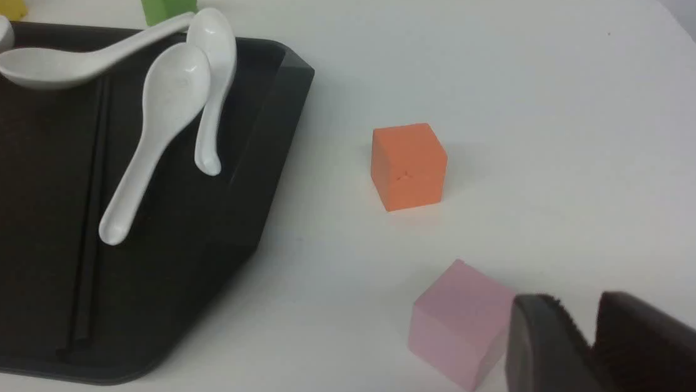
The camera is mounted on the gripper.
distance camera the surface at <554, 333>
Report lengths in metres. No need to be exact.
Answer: 0.09 m
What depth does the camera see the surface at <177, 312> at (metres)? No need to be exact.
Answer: 0.27 m
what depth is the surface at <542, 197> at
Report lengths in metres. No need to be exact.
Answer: 0.34 m
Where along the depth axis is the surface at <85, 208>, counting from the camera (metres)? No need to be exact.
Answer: 0.33 m
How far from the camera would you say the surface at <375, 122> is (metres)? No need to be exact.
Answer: 0.40 m
